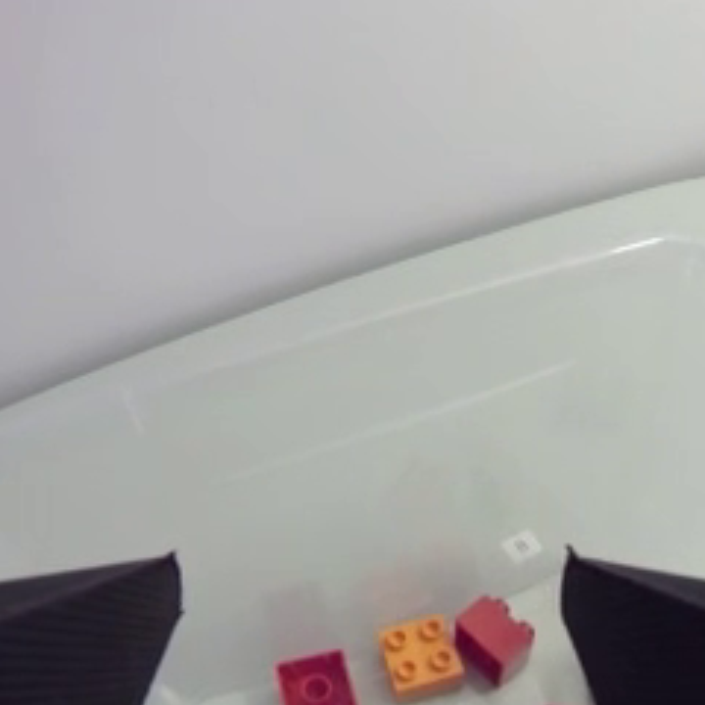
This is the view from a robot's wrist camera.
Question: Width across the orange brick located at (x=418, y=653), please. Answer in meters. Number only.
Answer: 0.033

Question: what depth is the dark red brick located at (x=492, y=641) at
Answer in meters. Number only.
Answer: 0.274

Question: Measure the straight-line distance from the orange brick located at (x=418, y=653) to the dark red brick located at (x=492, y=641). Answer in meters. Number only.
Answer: 0.034

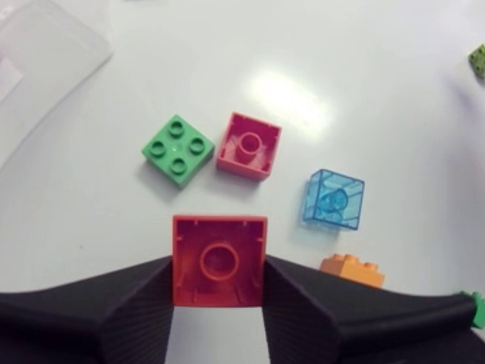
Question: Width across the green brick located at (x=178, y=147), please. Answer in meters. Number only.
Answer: 0.032

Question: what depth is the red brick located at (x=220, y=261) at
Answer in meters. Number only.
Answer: 0.106

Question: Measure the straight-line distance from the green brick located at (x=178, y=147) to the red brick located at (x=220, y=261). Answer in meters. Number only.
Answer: 0.085

